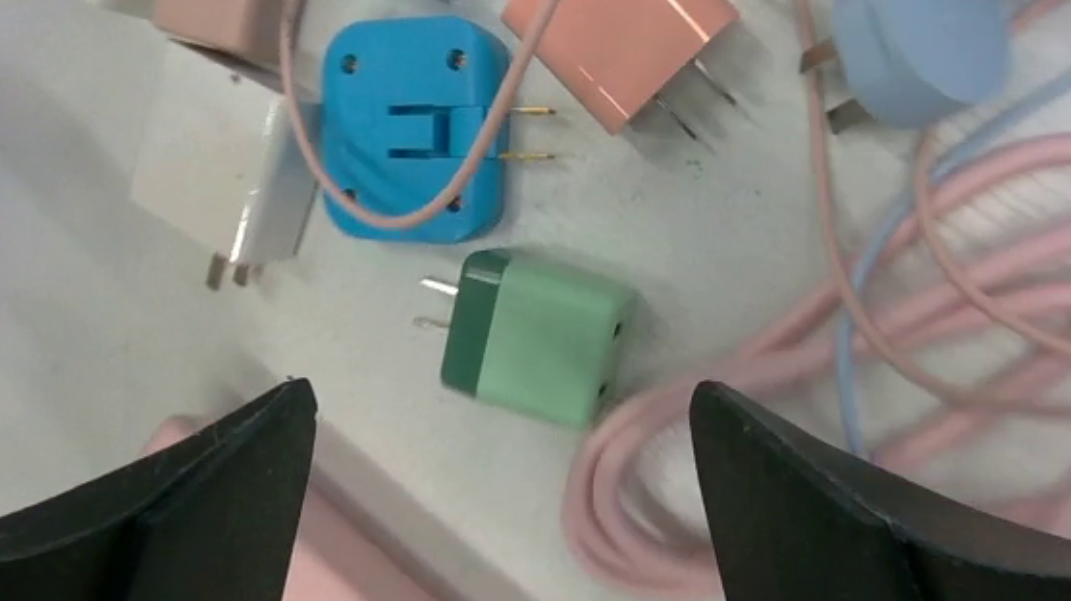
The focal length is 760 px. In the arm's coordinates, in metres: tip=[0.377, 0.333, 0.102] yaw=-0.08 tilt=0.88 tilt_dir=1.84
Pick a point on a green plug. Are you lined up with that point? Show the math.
Green plug: at (538, 326)
Going straight down, the gripper lands at: (581, 363)
Error right in the picture: about -0.011 m
Error up in the picture: about 0.010 m
Picture right, in the arm's axes = (cos(yaw), sin(yaw)) = (cos(-0.08), sin(-0.08)) = (0.997, -0.080)
Picture up, in the arm's axes = (-sin(yaw), cos(yaw)) = (0.080, 0.997)
Move = error right * picture right + error up * picture up = -0.011 * (0.997, -0.080) + 0.010 * (0.080, 0.997) = (-0.010, 0.011) m
Target = tip + move = (0.377, 0.333) + (-0.010, 0.011) = (0.367, 0.344) m
Length of the move = sqrt((-0.010)^2 + 0.011^2) = 0.015 m
Lined up (within 0.02 m)? 0.015 < 0.02, so yes
